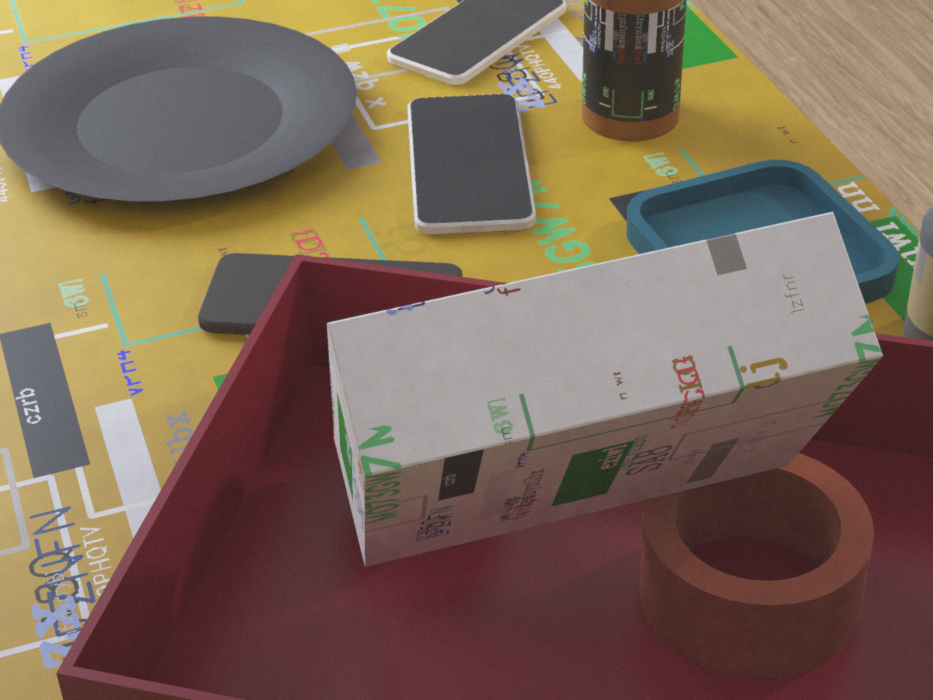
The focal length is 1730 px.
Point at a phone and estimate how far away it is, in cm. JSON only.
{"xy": [469, 165], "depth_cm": 111.8}
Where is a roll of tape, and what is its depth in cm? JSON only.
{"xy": [758, 610], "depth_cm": 76.0}
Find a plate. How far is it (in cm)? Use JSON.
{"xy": [176, 108], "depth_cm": 118.9}
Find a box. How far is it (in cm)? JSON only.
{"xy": [594, 385], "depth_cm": 65.7}
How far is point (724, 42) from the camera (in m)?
1.254
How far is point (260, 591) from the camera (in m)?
0.835
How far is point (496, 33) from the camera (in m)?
1.255
